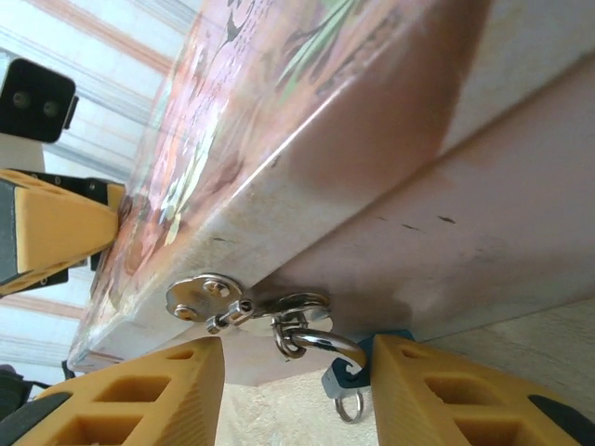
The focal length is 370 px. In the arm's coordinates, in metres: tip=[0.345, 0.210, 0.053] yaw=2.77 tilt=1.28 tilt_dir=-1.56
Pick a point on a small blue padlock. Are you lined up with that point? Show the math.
Small blue padlock: at (349, 376)
Going straight down, the gripper lands at: (298, 352)
Offset right in the picture ~ 0.001 m
Offset up in the picture ~ -0.004 m
Picture right, in the arm's axes = (cos(yaw), sin(yaw)) = (cos(2.77), sin(2.77)) = (-0.932, 0.363)
Picture up, in the arm's axes = (-sin(yaw), cos(yaw)) = (-0.363, -0.932)
Move = offset right * picture right + offset up * picture up = 0.001 * (-0.932, 0.363) + (-0.004) * (-0.363, -0.932) = (0.001, 0.004) m
Target = tip + move = (0.345, 0.210) + (0.001, 0.004) = (0.346, 0.214) m
Length of the move = sqrt(0.001**2 + 0.004**2) = 0.004 m
Lined up (within 0.02 m)? 0.004 < 0.02, so yes
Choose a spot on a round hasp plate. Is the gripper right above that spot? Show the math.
Round hasp plate: at (200, 295)
Going straight down, the gripper lands at: (298, 352)
Offset right in the picture ~ 0.010 m, ignoring height (the point only appears left of the landing spot because of the viewpoint)
Offset up in the picture ~ 0.003 m
Picture right, in the arm's axes = (cos(yaw), sin(yaw)) = (cos(2.77), sin(2.77)) = (-0.932, 0.363)
Picture up, in the arm's axes = (-sin(yaw), cos(yaw)) = (-0.363, -0.932)
Move = offset right * picture right + offset up * picture up = 0.010 * (-0.932, 0.363) + 0.003 * (-0.363, -0.932) = (-0.010, 0.001) m
Target = tip + move = (0.345, 0.210) + (-0.010, 0.001) = (0.335, 0.211) m
Length of the move = sqrt((-0.010)**2 + 0.001**2) = 0.010 m
Lined up (within 0.02 m)? 0.010 < 0.02, so yes
